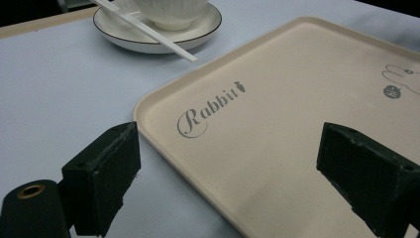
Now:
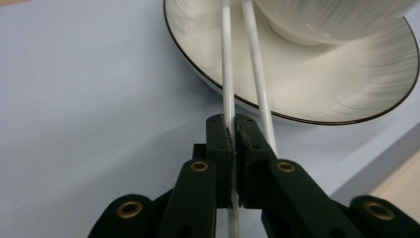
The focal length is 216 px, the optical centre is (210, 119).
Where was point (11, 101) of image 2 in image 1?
[14, 71]
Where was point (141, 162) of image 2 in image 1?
[87, 83]
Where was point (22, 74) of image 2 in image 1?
[19, 61]
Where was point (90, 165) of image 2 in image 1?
[60, 87]
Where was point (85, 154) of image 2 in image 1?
[57, 84]
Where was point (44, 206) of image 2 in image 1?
[36, 103]
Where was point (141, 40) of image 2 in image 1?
[86, 42]
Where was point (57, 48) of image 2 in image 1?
[38, 50]
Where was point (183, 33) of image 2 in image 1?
[106, 31]
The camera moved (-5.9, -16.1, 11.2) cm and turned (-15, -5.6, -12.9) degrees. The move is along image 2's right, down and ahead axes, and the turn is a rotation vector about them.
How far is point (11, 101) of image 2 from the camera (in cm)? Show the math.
In image 1: (14, 71)
Lens distortion: small
With the camera's turn undone = (14, 71) rotated by (15, 5.6, 12.9) degrees = (51, -30)
Disparity in y = -30 - 101 = -131 px
Pixels from centre = -30 - 119 = -149 px
Depth = (focal length * move down - pixels from centre * move ahead) / disparity = (216 * (-16.1) - (-149) * 11.2) / (-131) = (-3477.6 - (-1668.8)) / (-131) = -1808.8 / (-131) = 13.8 cm
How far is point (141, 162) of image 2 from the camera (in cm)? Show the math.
In image 1: (87, 83)
Lens distortion: small
With the camera's turn undone = (87, 83) rotated by (15, 5.6, 12.9) degrees = (121, -2)
Disparity in y = -2 - 162 = -164 px
Pixels from centre = -2 - 119 = -121 px
Depth = (focal length * move down - pixels from centre * move ahead) / disparity = (216 * (-16.1) - (-121) * 11.2) / (-164) = (-3477.6 - (-1355.2)) / (-164) = -2122.4 / (-164) = 12.9 cm
